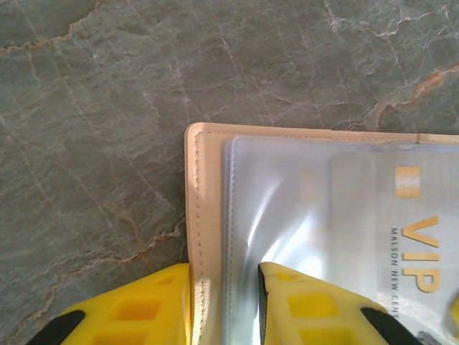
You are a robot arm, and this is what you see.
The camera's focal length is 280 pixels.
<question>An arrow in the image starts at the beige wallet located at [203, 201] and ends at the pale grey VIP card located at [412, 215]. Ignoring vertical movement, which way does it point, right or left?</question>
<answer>right</answer>
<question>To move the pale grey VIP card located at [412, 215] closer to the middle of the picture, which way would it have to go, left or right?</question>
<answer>left</answer>
